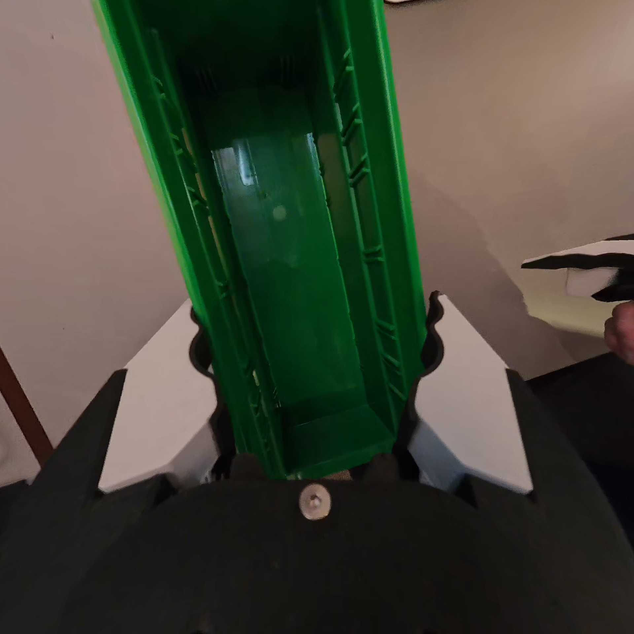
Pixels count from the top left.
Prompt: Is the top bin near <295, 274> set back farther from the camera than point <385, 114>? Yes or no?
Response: yes

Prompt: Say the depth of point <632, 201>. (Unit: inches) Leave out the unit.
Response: 13.5

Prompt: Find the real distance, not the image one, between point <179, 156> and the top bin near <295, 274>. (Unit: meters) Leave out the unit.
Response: 0.104

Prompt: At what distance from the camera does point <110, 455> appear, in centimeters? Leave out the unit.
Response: 6.0

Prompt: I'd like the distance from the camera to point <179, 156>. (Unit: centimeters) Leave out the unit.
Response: 12.7

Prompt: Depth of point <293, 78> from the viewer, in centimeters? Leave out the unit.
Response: 18.3

